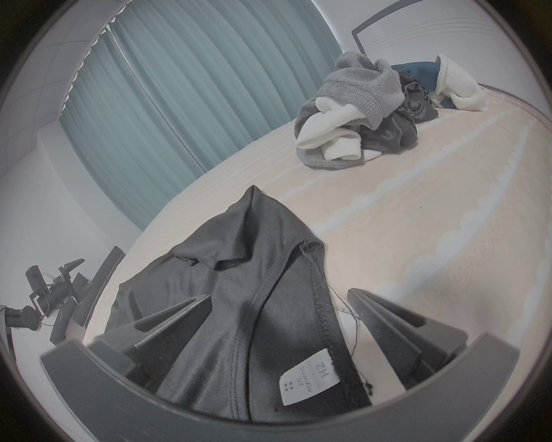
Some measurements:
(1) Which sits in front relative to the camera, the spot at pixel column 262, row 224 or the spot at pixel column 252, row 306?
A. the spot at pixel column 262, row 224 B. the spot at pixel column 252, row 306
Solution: B
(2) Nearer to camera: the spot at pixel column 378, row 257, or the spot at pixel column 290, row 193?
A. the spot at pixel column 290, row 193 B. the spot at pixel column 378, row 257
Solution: B
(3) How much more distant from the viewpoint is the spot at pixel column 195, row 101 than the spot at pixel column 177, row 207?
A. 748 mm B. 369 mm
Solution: B
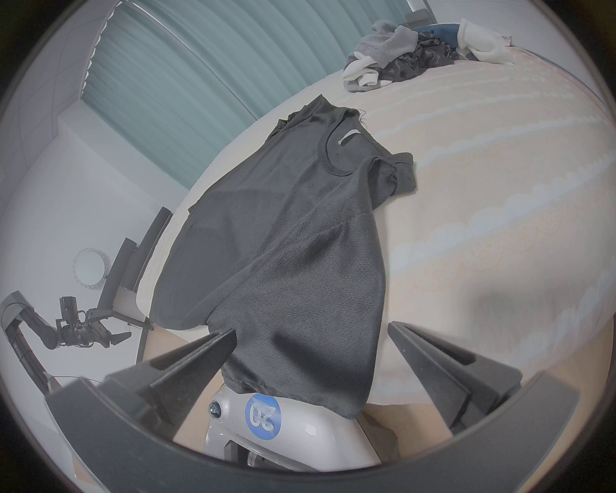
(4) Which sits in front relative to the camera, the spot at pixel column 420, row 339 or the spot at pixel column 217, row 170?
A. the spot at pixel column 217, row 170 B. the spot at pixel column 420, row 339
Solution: B
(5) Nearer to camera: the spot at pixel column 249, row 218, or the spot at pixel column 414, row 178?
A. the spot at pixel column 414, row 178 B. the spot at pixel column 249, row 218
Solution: A
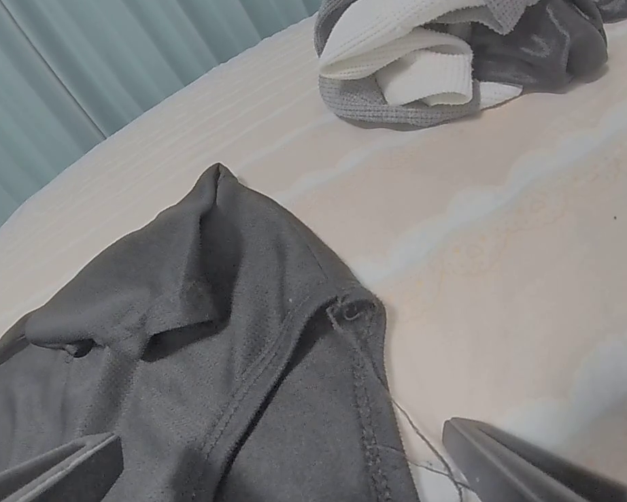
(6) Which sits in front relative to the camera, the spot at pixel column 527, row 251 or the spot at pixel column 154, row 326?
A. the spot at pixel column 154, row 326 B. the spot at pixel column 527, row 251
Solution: B
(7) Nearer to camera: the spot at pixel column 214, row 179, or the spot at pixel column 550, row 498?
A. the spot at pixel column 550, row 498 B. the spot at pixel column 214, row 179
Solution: A
